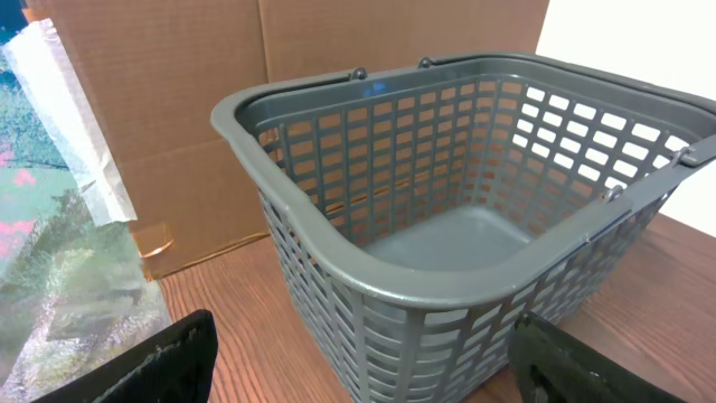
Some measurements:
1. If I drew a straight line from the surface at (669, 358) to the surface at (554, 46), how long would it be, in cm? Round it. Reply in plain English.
About 59 centimeters apart.
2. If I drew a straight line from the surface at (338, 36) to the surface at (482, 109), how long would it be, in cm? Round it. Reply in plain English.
About 23 centimeters apart.
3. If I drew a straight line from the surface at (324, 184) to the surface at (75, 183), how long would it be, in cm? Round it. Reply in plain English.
About 28 centimeters apart.
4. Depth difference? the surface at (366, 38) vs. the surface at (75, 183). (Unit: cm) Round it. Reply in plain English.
Roughly 11 centimeters farther from the camera.
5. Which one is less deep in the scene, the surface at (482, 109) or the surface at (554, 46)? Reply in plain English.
The surface at (482, 109), I think.
